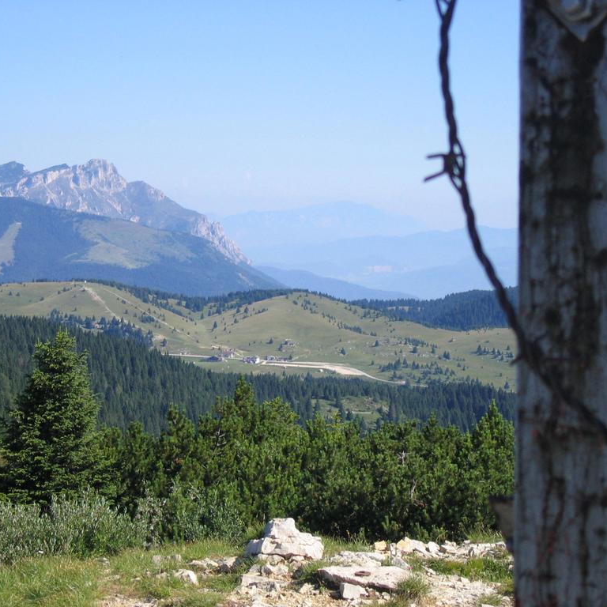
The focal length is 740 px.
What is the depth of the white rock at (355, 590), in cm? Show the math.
Edges: (339, 588), (367, 594)
Real span ≈ 32.0 cm
Apparent span = sqrt((367 - 339)^2 + (594 - 588)^2) = 29 px
Depth = focal length * real span / apparent span = 740 * 32.0 / 29 = 816.6 cm
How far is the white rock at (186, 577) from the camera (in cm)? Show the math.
Edges: (175, 573), (198, 583)
Real span ≈ 32.0 cm
Apparent span = sqrt((198 - 175)^2 + (583 - 573)^2) = 25 px
Depth = focal length * real span / apparent span = 740 * 32.0 / 25 = 947.2 cm
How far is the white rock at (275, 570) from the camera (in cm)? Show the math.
Edges: (261, 570), (288, 571)
Real span ≈ 34.2 cm
Apparent span = sqrt((288 - 261)^2 + (571 - 570)^2) = 27 px
Depth = focal length * real span / apparent span = 740 * 34.2 / 27 = 937.3 cm
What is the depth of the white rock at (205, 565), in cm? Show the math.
Edges: (190, 565), (217, 562)
Real span ≈ 37.5 cm
Apparent span = sqrt((217 - 190)^2 + (565 - 562)^2) = 27 px
Depth = focal length * real span / apparent span = 740 * 37.5 / 27 = 1027.8 cm
